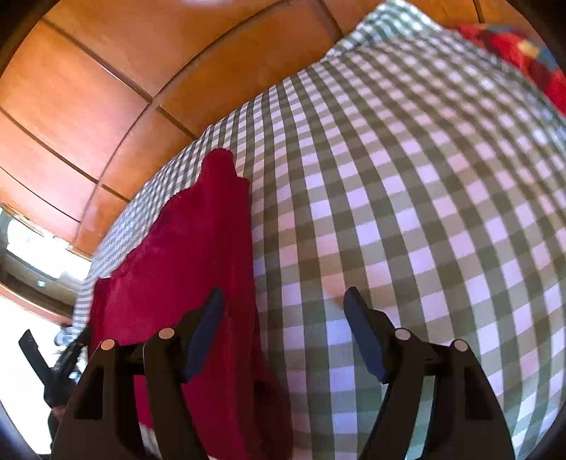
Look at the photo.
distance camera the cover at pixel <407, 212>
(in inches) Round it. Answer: Depth: 5 inches.
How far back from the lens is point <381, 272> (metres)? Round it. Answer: About 0.12 metres from the camera.
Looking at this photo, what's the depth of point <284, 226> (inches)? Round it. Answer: Maybe 7 inches.
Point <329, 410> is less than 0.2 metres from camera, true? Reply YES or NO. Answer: YES.
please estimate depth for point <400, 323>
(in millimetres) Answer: Point <400, 323> sits about 97 millimetres away.
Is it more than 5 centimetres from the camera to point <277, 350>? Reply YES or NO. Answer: YES.
